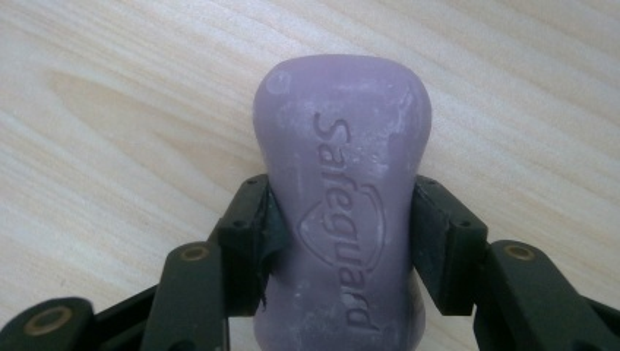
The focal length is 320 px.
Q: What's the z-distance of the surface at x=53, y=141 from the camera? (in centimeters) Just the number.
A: 12.7
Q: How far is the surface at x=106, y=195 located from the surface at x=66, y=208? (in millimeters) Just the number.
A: 18
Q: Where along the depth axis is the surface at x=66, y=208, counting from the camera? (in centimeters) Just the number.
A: 13.0
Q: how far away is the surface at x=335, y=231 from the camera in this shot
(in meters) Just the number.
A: 0.075
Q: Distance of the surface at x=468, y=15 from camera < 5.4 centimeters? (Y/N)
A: N
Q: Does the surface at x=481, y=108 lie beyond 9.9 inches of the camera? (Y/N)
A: N
